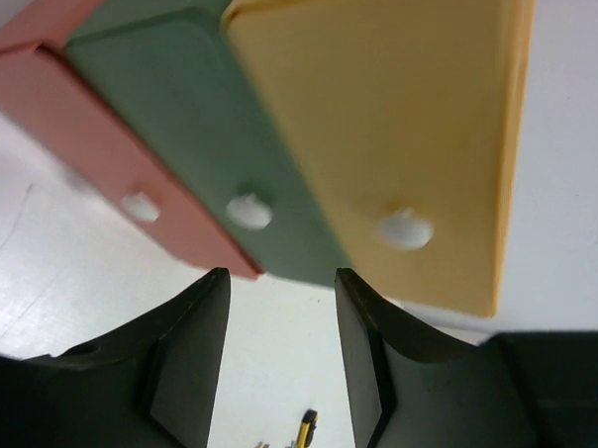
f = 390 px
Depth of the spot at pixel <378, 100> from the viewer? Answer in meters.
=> Roughly 0.103 m.
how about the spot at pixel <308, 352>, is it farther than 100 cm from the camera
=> No.
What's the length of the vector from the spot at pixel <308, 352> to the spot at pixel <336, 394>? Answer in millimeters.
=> Roughly 157 mm.
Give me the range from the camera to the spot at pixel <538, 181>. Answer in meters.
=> Roughly 0.500 m.
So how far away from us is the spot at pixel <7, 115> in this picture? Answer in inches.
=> Roughly 7.1 in.
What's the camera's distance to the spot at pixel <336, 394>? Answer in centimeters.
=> Roughly 62.7 cm.
